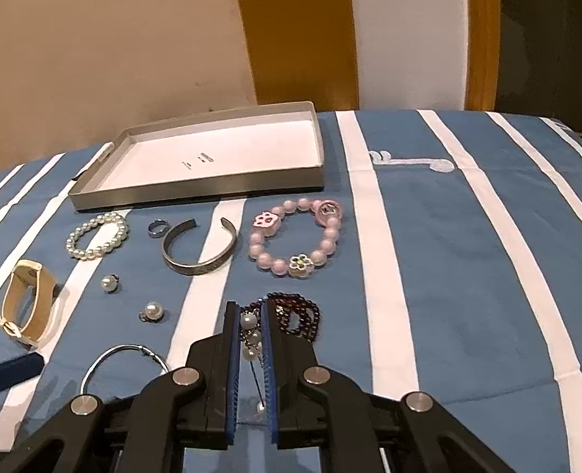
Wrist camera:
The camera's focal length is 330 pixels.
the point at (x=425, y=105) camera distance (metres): 0.50
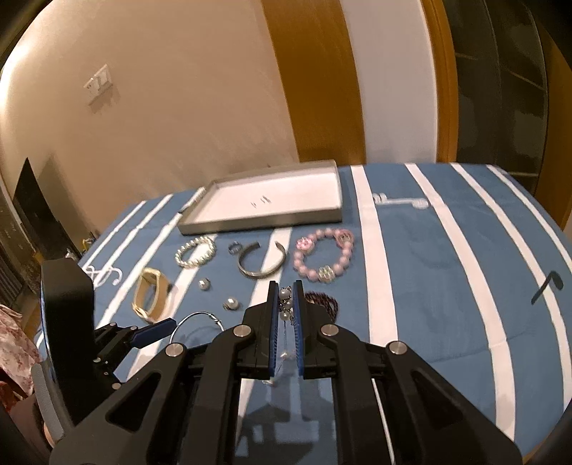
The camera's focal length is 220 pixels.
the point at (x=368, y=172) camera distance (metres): 0.44
